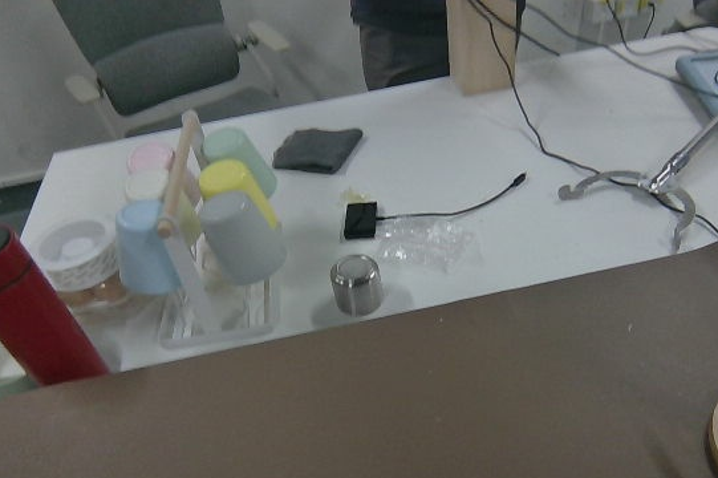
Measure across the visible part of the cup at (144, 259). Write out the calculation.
True span ≈ 10.1 cm
Endpoints: (131, 203), (153, 293)
Span in pixels = sqrt((153 - 131)^2 + (293 - 203)^2) = 93 px
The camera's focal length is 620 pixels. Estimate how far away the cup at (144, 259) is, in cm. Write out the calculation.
Distance = focal length * true span / span in pixels = 620 * 10.1 / 93 = 67.3 cm
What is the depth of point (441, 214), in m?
0.85
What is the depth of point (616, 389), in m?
0.48
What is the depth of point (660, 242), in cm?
75.8
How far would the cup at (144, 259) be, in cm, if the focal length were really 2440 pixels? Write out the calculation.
Distance = focal length * true span / span in pixels = 2440 * 10.1 / 93 = 265.0 cm
